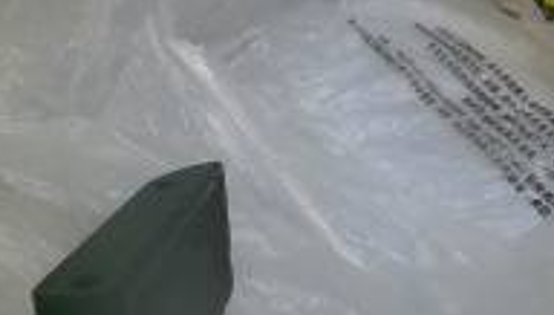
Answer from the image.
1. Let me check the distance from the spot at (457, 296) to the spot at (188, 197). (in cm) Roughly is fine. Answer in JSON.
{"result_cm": 9}
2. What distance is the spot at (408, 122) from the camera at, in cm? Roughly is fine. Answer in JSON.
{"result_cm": 20}
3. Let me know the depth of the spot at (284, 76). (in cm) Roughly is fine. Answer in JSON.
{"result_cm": 24}
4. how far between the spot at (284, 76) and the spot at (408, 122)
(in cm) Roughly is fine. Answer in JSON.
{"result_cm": 6}
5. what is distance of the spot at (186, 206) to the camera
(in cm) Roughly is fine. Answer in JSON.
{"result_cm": 9}
